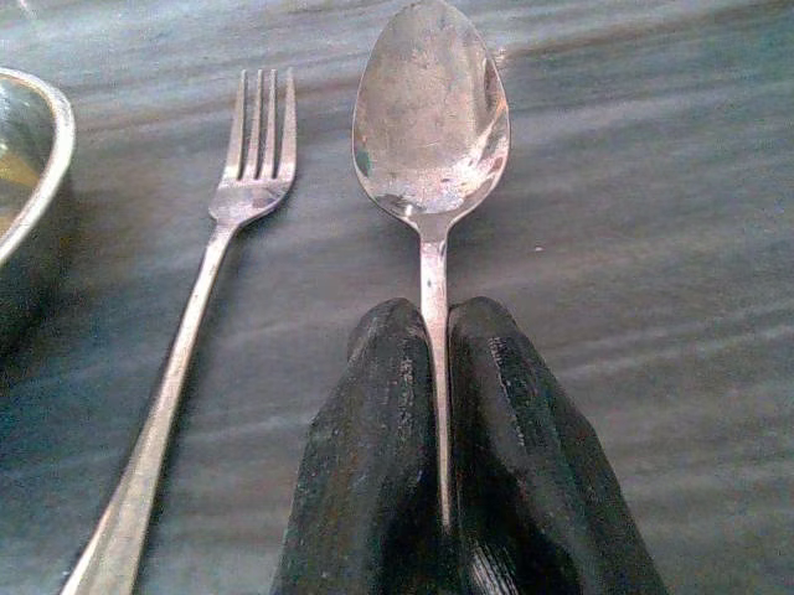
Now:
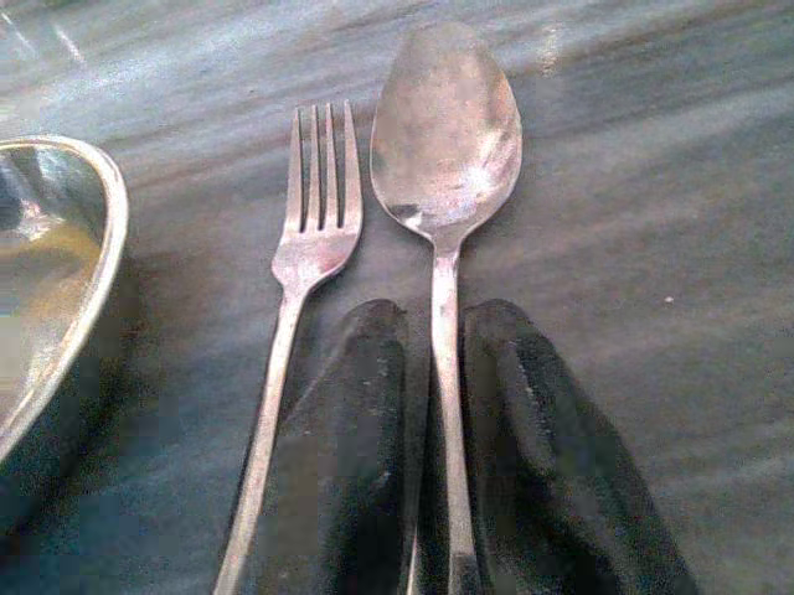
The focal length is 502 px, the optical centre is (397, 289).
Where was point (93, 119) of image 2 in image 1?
[41, 66]
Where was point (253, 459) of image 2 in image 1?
[171, 360]
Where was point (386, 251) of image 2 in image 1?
[313, 199]
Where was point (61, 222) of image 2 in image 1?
[3, 150]
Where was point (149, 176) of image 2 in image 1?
[95, 123]
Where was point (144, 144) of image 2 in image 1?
[94, 94]
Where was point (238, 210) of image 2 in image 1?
[181, 158]
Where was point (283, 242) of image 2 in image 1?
[221, 187]
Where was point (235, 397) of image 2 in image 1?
[162, 311]
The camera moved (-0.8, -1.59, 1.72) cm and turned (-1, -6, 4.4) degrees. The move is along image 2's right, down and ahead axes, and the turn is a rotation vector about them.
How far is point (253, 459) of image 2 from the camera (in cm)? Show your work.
Match in image 1: (171, 360)
Lens distortion: small
Without the rotation = (171, 360) rotated by (1, 6, -4.4) degrees = (237, 363)
Disparity in y = 363 - 459 = -96 px
Pixels from centre = 363 - 289 = 74 px
Depth = (focal length * move down - pixels from centre * move ahead) / disparity = (502 * (-1.59) - 74 * 1.72) / (-96) = (-798.18 - 127.28) / (-96) = -925.46 / (-96) = 9.6 cm
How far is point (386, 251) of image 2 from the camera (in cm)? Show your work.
Match in image 1: (313, 199)
Lens distortion: small
Without the rotation = (313, 199) rotated by (1, 6, -4.4) degrees = (359, 196)
Disparity in y = 196 - 251 = -55 px
Pixels from centre = 196 - 289 = -93 px
Depth = (focal length * move down - pixels from centre * move ahead) / disparity = (502 * (-1.59) - (-93) * 1.72) / (-55) = (-798.18 - (-159.96)) / (-55) = -638.22 / (-55) = 11.6 cm
